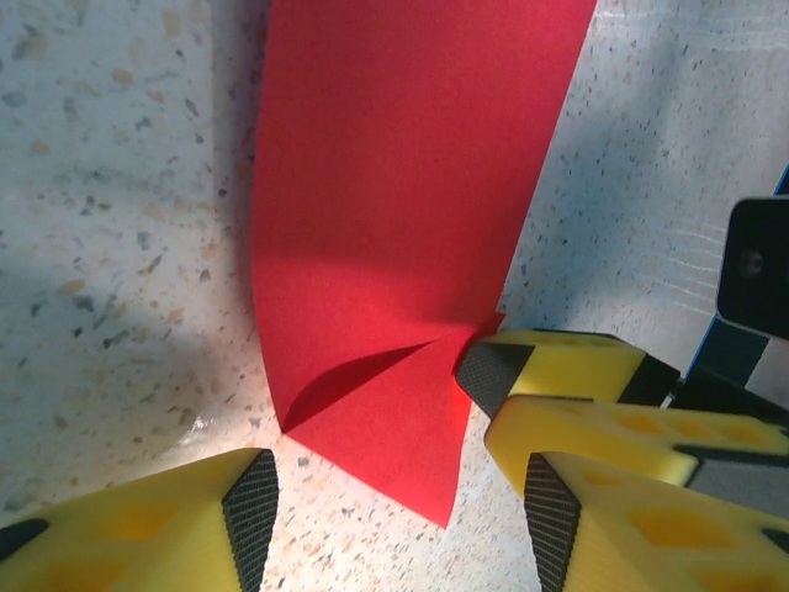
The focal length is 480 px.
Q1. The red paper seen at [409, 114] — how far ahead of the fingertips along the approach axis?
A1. around 0.042 m

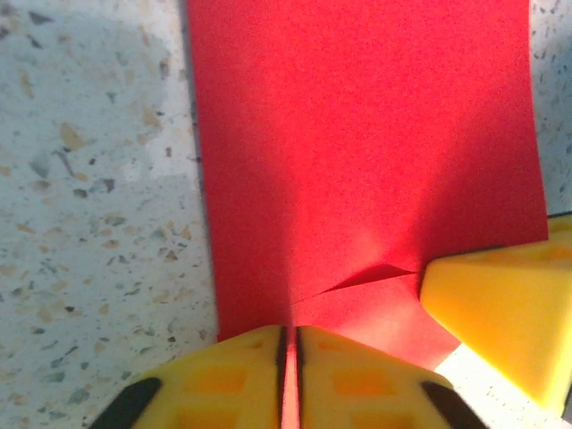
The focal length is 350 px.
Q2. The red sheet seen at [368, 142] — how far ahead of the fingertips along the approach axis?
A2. around 0.020 m

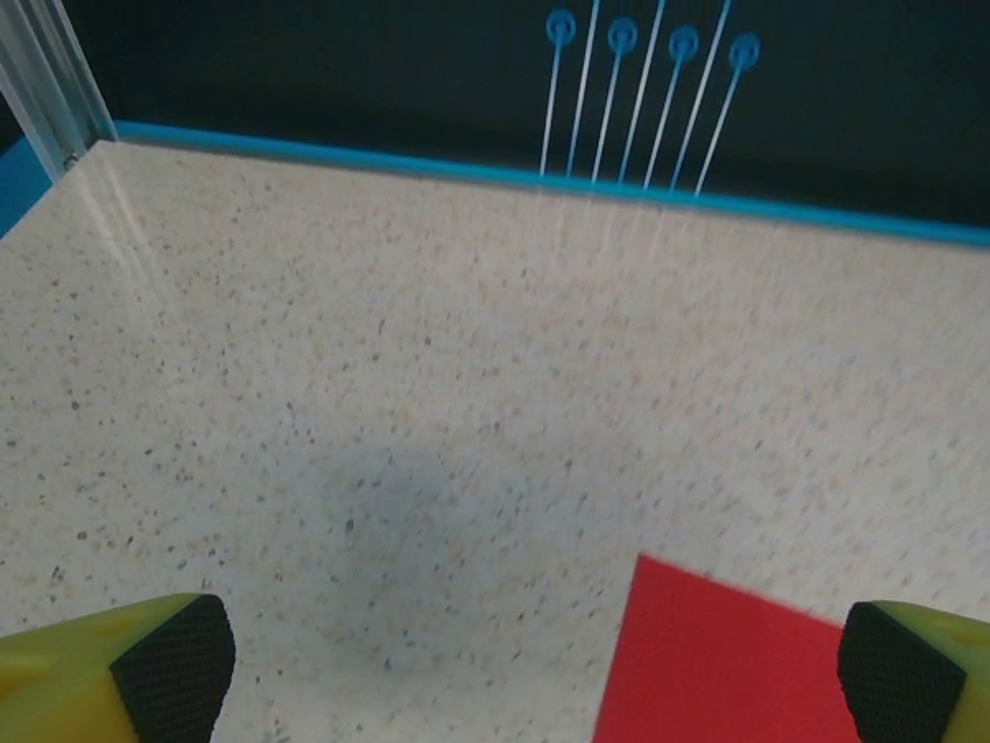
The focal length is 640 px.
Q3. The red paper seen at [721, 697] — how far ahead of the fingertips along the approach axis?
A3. around 0.086 m

